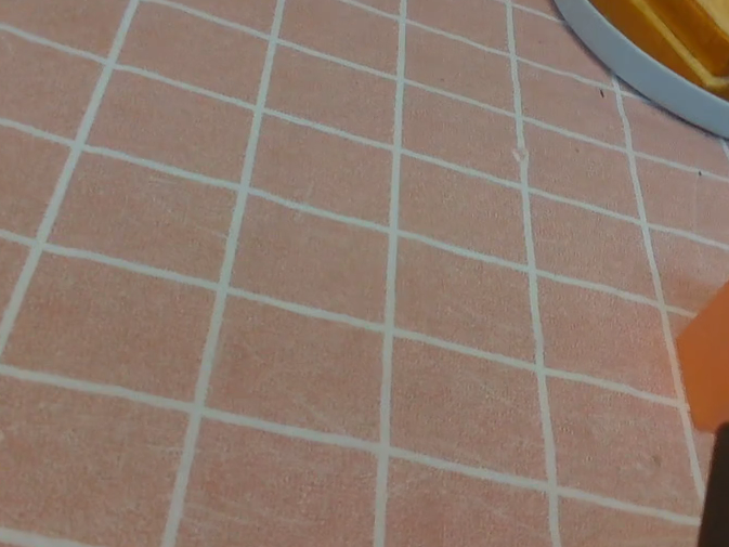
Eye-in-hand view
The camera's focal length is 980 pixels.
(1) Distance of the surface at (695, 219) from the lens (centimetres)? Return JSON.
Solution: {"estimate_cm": 41}
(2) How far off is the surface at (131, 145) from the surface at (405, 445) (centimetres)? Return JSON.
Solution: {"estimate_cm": 14}
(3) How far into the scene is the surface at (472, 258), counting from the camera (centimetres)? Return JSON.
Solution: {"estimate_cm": 36}
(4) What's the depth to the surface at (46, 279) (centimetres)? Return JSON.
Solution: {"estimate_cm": 28}
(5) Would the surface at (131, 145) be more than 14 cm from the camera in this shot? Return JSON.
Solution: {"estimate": true}
